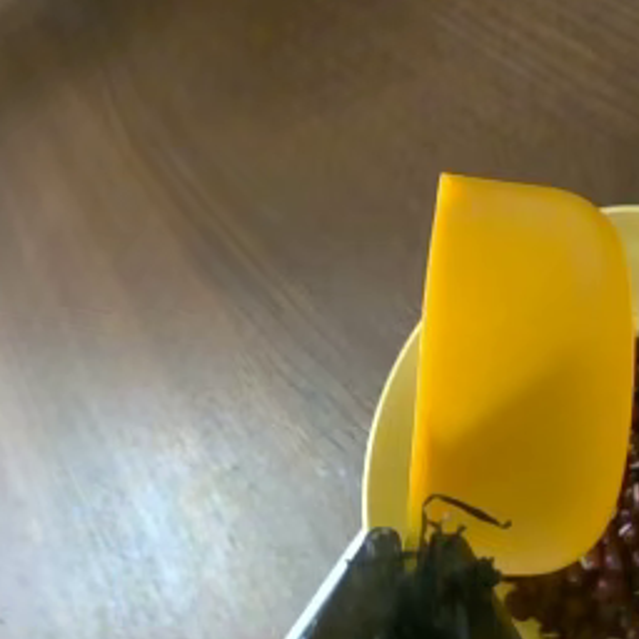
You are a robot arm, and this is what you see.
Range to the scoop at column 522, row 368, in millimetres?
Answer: 118mm
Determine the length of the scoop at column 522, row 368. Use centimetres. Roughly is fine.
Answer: 6cm
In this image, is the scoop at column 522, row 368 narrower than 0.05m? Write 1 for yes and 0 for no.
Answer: 1
